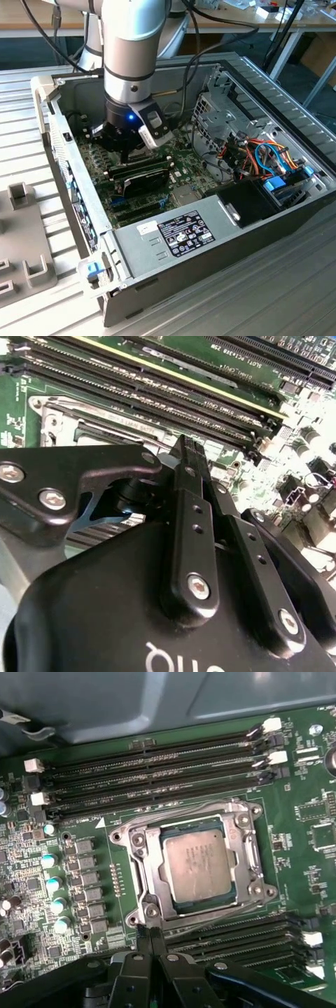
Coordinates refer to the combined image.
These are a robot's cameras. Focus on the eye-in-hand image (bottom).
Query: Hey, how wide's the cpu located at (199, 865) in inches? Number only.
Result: 1.6
